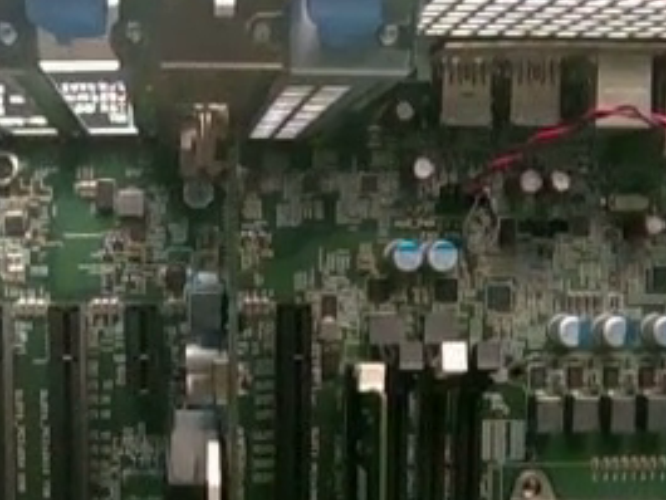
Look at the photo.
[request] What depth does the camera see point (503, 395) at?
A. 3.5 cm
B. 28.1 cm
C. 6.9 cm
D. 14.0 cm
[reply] B. 28.1 cm
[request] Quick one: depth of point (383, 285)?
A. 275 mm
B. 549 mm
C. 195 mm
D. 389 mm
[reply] A. 275 mm
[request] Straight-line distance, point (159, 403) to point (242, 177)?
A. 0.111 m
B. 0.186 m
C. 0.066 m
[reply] C. 0.066 m
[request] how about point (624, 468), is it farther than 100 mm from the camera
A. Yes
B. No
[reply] A. Yes
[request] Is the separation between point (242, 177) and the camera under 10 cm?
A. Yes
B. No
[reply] B. No
